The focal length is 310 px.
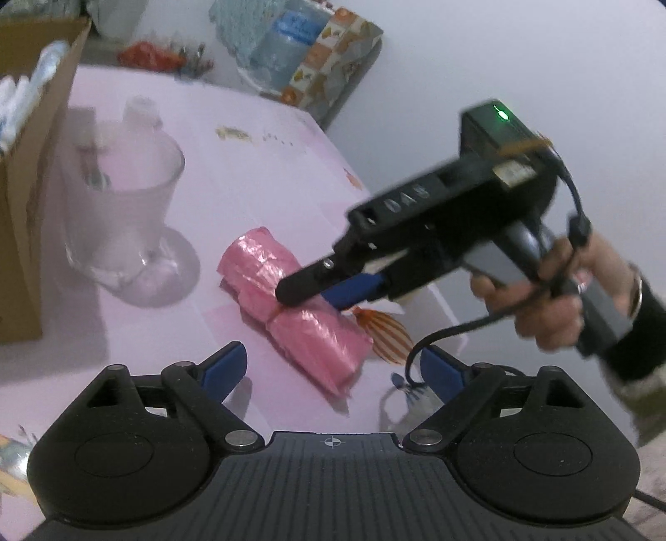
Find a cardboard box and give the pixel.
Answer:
(25, 187)

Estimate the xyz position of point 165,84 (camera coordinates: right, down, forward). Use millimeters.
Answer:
(-268, -300, 373)

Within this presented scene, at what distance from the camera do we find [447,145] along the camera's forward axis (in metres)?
0.808

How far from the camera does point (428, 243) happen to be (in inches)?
5.85

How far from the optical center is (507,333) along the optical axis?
2.323ft

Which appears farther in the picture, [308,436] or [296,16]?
[296,16]

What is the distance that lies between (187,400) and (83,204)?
0.102 m

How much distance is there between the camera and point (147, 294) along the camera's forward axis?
16.8cm

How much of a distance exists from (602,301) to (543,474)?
0.561ft

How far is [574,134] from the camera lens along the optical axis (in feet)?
1.810

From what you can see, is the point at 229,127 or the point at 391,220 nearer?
the point at 391,220

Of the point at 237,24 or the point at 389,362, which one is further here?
the point at 237,24

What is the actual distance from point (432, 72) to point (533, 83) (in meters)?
0.324

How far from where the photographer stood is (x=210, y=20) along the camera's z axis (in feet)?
5.338

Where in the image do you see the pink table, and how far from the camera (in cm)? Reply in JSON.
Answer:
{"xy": [250, 166], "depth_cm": 33.8}

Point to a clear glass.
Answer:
(125, 199)

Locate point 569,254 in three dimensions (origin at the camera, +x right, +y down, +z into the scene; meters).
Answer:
(0.135, -0.012, 0.142)

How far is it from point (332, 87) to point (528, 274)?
3.357 ft

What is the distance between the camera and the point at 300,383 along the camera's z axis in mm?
195

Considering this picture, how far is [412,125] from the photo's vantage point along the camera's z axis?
873 millimetres
